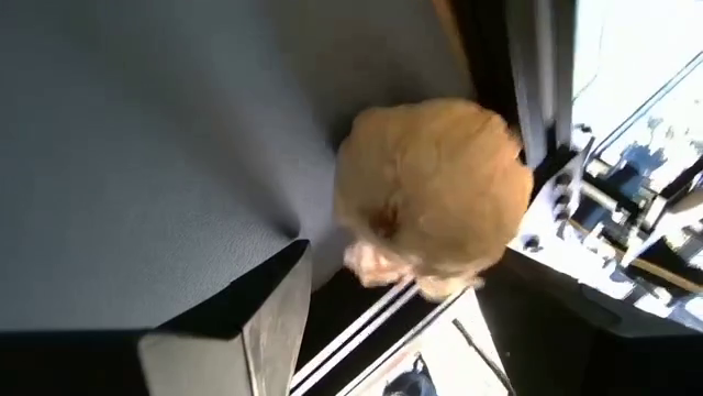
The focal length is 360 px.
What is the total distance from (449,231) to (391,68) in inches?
1.75

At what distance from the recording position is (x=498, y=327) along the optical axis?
8.8 cm

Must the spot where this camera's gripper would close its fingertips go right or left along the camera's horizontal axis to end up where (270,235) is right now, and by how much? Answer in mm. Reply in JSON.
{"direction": "left", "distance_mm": 36}

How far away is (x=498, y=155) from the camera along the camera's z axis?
0.082 meters

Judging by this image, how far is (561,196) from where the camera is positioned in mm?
150

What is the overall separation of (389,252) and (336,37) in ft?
0.171

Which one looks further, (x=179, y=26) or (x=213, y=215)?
(x=213, y=215)

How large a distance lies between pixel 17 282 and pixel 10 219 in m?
0.018

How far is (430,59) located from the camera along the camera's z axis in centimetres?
9.7

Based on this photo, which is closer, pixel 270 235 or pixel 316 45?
pixel 316 45

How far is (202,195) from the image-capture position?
0.286 ft

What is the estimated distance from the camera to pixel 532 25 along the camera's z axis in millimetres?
85

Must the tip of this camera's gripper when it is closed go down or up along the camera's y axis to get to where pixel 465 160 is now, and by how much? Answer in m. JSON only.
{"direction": "up", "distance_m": 0.027}

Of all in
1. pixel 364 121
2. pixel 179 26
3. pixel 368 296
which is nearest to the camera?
pixel 179 26

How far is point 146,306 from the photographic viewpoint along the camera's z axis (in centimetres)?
10.2

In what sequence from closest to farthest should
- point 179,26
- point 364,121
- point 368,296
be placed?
point 179,26 → point 364,121 → point 368,296

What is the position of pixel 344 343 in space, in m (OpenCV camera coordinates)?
(-0.003, 0.059, 0.145)

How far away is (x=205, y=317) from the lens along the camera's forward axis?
0.062 metres

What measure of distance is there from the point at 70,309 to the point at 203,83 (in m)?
0.068

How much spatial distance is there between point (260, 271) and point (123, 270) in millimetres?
38

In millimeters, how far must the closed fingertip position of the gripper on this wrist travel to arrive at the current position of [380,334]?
66

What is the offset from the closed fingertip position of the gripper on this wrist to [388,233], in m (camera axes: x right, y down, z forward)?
(-0.002, -0.010, -0.023)

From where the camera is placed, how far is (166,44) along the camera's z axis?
6.3 cm

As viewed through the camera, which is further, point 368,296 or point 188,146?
point 368,296

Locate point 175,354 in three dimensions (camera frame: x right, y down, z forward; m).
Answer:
(-0.020, 0.018, 0.041)

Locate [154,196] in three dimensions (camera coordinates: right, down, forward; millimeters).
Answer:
(-45, -1, 80)

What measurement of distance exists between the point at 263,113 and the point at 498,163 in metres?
0.055
